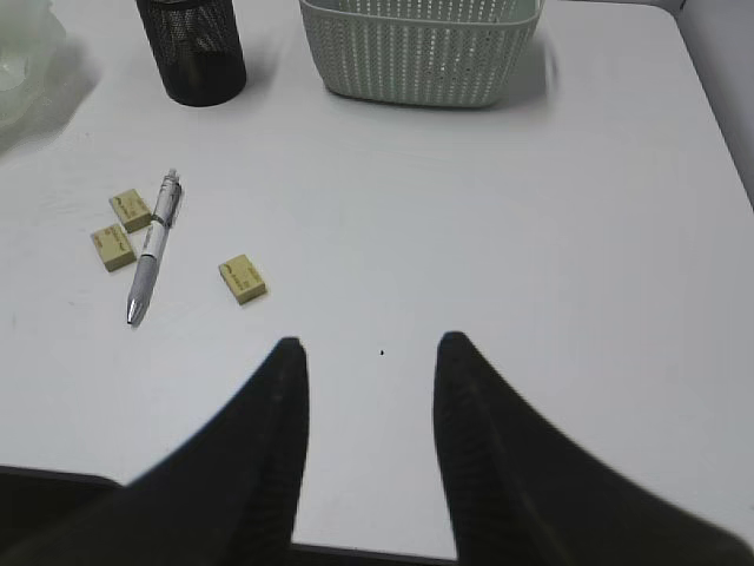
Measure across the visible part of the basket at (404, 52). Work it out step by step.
Physical size ≈ 17.1 cm
Edges: (312, 53), (520, 53)
Size in pixels = 520 - 312 = 208 px
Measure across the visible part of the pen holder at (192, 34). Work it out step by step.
Physical size ≈ 7.2 cm
Edges: (154, 57), (238, 39)
Size in pixels = sqrt((238 - 154)^2 + (57 - 39)^2) = 86 px
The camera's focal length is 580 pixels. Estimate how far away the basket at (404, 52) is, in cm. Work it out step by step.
Depth = focal length * physical size / size in pixels = 580 * 17.1 / 208 = 47.7 cm
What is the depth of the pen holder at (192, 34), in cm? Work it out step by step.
Depth = focal length * physical size / size in pixels = 580 * 7.2 / 86 = 48.6 cm
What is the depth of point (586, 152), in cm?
48.4
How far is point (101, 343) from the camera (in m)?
0.372
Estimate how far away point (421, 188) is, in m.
0.458
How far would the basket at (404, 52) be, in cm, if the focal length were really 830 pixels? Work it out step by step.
Depth = focal length * physical size / size in pixels = 830 * 17.1 / 208 = 68.2 cm
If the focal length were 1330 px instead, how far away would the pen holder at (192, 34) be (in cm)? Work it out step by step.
Depth = focal length * physical size / size in pixels = 1330 * 7.2 / 86 = 111.3 cm
